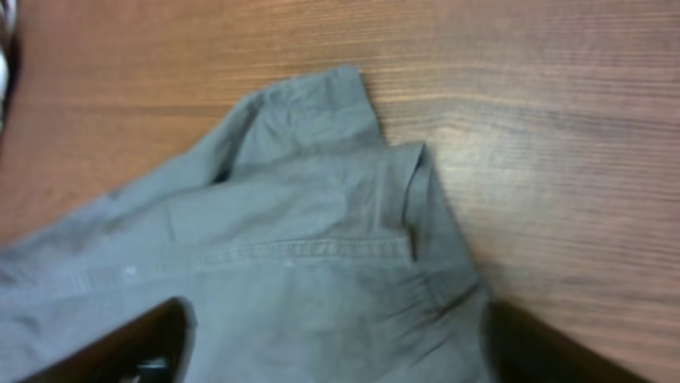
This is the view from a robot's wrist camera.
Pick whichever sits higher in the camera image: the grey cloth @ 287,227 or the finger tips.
The grey cloth @ 287,227.
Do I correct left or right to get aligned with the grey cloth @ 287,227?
Left.
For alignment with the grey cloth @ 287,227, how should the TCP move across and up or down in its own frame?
1.4in to the left; 2.1in down.
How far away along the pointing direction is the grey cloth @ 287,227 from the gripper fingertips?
5.4in.
